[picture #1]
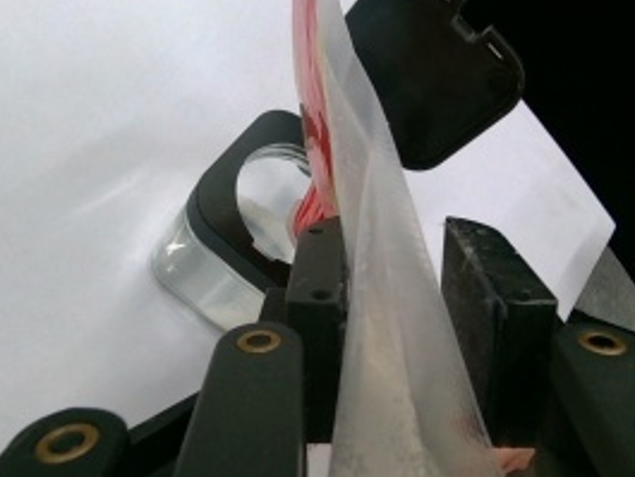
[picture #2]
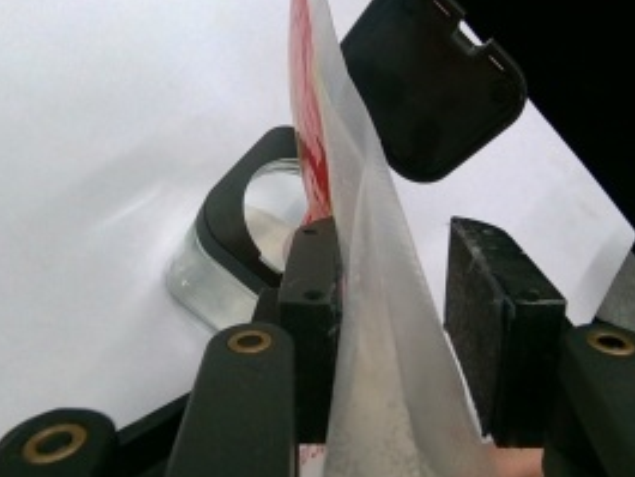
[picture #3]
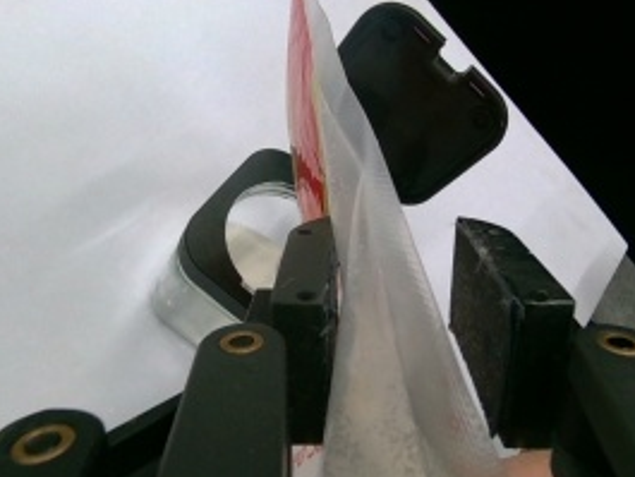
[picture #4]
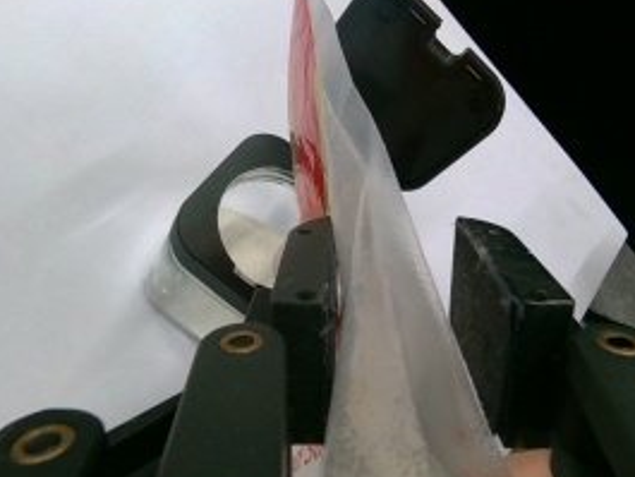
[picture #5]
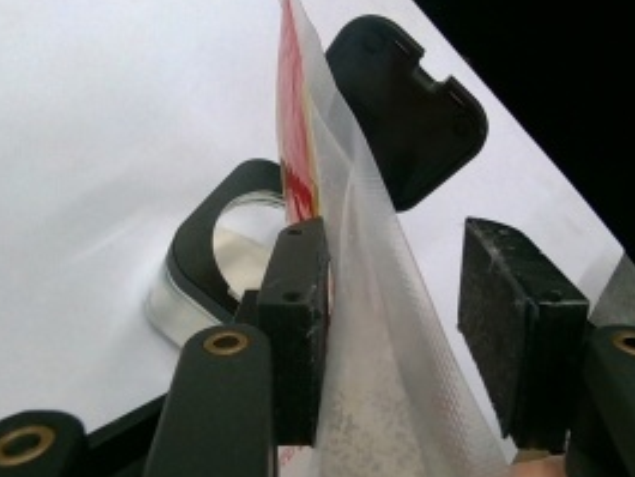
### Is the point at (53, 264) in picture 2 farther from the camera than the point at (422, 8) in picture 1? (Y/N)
Y

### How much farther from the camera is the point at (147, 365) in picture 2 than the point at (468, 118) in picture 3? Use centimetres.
5.4cm

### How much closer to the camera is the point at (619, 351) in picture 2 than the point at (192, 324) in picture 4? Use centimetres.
18.5cm

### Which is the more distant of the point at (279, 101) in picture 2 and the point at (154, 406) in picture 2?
the point at (279, 101) in picture 2

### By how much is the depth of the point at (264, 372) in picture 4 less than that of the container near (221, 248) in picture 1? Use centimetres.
13.3cm

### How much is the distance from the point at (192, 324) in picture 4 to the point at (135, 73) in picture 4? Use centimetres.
15.5cm

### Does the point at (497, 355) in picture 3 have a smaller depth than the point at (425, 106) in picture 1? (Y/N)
Y

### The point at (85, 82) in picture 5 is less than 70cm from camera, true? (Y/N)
Y

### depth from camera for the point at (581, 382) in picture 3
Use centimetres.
7.0cm

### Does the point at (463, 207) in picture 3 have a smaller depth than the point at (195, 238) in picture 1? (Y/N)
N

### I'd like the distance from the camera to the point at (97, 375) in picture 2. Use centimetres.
24.1cm

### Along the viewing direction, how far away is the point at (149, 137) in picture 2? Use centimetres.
29.8cm

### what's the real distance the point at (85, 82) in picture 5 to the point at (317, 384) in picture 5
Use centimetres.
28.8cm

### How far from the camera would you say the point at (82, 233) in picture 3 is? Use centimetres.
26.9cm

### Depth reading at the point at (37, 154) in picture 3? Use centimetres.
27.4cm

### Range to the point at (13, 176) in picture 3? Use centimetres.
26.5cm

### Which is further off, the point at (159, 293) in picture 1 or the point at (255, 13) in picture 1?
the point at (255, 13) in picture 1

